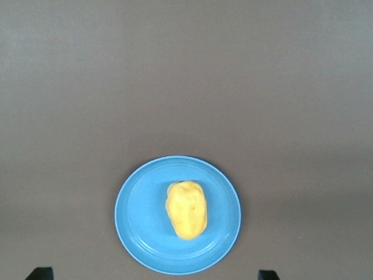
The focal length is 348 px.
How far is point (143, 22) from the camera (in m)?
0.509
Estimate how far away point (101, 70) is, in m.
0.523
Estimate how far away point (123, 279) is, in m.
0.590
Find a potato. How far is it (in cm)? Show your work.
Position in the image: (186, 208)
Edges: (182, 181), (191, 238)
Span in the image = √((191 - 182)² + (238 - 181)²) = 58 px
True span ≈ 8.8 cm
Distance = focal length × true span / span in the image = 348 × 8.8 / 58 = 52.8 cm
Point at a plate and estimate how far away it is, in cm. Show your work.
Position in the image: (143, 225)
Edges: (114, 215), (241, 215)
Span in the image = 241 - 114 = 127 px
True span ≈ 20.0 cm
Distance = focal length × true span / span in the image = 348 × 20.0 / 127 = 54.8 cm
